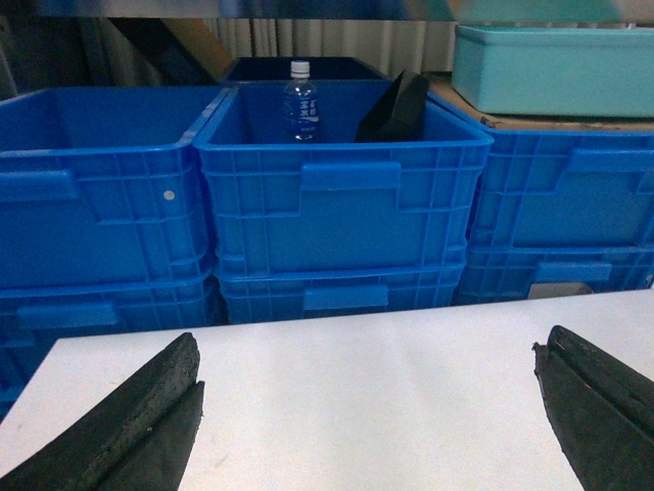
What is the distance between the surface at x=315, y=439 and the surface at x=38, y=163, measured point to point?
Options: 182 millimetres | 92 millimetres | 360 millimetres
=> 360 millimetres
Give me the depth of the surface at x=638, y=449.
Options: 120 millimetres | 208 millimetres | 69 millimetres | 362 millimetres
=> 69 millimetres
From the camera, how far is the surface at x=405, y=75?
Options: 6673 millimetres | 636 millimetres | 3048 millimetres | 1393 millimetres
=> 636 millimetres
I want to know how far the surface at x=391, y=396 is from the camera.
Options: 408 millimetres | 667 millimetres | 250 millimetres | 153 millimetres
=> 408 millimetres
